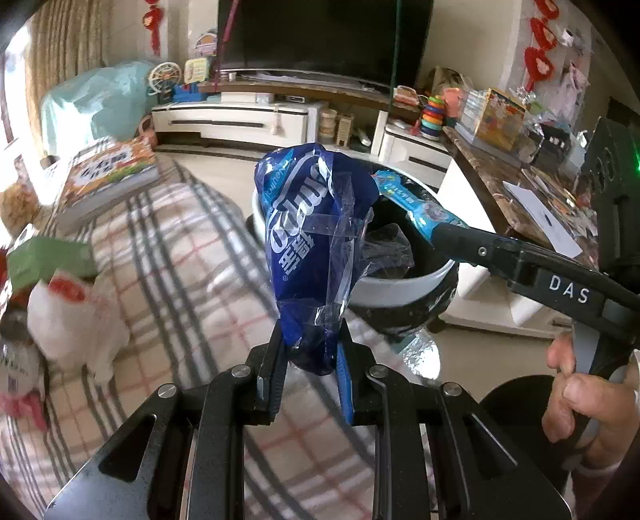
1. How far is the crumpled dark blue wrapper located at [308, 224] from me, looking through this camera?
90mm
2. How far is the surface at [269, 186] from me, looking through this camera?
92mm
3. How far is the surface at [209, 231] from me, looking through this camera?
194mm
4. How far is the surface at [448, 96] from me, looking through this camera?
892mm
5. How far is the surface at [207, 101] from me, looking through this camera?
1212mm
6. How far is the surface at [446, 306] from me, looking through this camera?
192mm
